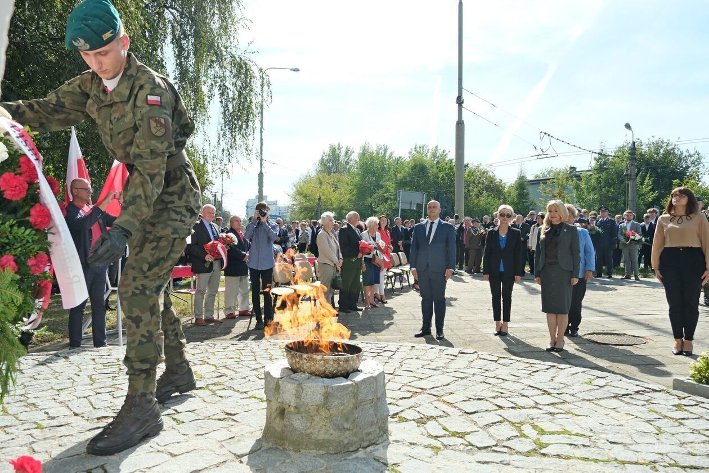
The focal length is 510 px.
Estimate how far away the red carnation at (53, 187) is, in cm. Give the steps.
Edges: (45, 175), (57, 197)
True size ≈ 15.3 cm
Apparent size = √((57 - 45)² + (197 - 175)²) = 25 px
Distance from the camera = focal length · true size / apparent size = 510 · 15.3 / 25 = 312.1 cm
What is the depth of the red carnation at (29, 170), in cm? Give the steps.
Edges: (23, 154), (32, 183)
True size ≈ 16.5 cm
Apparent size = √((32 - 23)² + (183 - 154)²) = 30 px
Distance from the camera = focal length · true size / apparent size = 510 · 16.5 / 30 = 280.5 cm
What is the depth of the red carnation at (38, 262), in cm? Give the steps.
Edges: (27, 263), (49, 263)
True size ≈ 12.4 cm
Apparent size = 49 - 27 = 22 px
Distance from the camera = focal length · true size / apparent size = 510 · 12.4 / 22 = 287.5 cm
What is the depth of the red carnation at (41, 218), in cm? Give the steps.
Edges: (39, 203), (39, 230)
True size ≈ 15.2 cm
Apparent size = 230 - 203 = 27 px
Distance from the camera = focal length · true size / apparent size = 510 · 15.2 / 27 = 287.1 cm
